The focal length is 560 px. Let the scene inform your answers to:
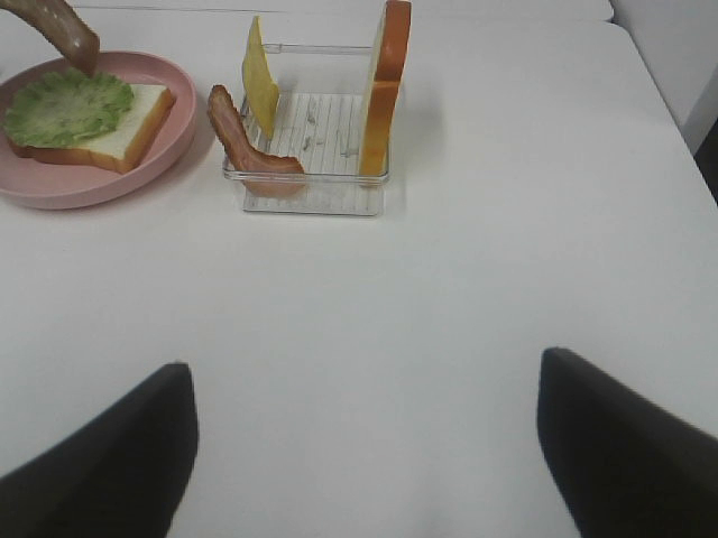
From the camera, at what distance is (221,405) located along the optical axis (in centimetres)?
36.8

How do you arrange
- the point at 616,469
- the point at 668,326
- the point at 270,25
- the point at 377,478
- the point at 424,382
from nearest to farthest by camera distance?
the point at 616,469
the point at 377,478
the point at 424,382
the point at 668,326
the point at 270,25

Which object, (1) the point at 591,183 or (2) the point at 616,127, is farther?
(2) the point at 616,127

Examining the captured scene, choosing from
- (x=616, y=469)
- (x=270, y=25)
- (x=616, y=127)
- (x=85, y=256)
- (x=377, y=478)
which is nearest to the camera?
(x=616, y=469)

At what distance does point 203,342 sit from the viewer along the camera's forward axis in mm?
397

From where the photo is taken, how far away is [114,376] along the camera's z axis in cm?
38.1

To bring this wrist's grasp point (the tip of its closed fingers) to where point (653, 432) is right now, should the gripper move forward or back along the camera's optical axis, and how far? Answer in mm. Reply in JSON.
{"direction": "back", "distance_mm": 38}

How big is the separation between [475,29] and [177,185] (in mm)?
392

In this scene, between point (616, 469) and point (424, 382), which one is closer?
point (616, 469)

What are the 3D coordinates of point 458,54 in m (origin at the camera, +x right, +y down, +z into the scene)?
(0.111, -0.217, 0.629)

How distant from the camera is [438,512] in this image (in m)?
0.326

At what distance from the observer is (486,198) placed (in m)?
0.487

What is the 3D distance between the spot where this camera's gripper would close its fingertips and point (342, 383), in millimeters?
263

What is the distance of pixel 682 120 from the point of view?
1.821ft

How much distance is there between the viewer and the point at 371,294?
1.390 feet

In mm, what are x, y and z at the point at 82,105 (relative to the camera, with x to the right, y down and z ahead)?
(-257, -133, 527)

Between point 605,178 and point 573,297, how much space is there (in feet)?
0.464

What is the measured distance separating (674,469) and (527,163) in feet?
1.540

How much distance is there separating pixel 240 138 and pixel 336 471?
0.262 metres

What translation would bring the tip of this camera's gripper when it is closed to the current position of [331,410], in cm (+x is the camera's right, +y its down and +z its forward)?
(-1.8, 7.4, 24.4)

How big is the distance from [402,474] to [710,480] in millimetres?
291

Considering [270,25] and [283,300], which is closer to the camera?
[283,300]

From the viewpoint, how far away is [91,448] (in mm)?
82

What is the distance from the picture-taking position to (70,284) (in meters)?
0.430

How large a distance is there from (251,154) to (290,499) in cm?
26.2

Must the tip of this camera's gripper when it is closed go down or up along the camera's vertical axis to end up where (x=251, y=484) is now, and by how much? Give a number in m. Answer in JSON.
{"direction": "down", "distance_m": 0.109}

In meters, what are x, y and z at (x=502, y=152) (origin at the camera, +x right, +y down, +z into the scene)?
(0.133, -0.090, 0.525)
